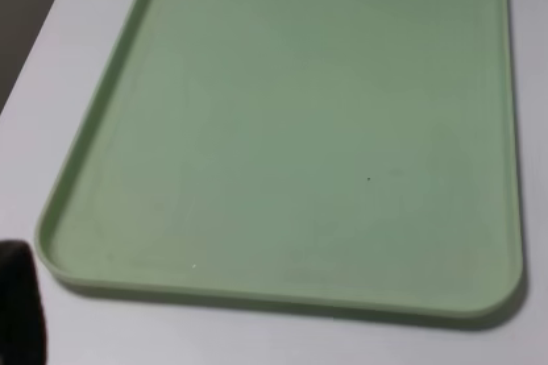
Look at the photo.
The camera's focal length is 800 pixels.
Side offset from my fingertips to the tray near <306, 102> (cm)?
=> Measured left/right from the fingertips, the tray near <306, 102> sits 2.4 cm to the left.
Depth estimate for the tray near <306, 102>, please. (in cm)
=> In this image, the depth of the tray near <306, 102> is roughly 52.3 cm.
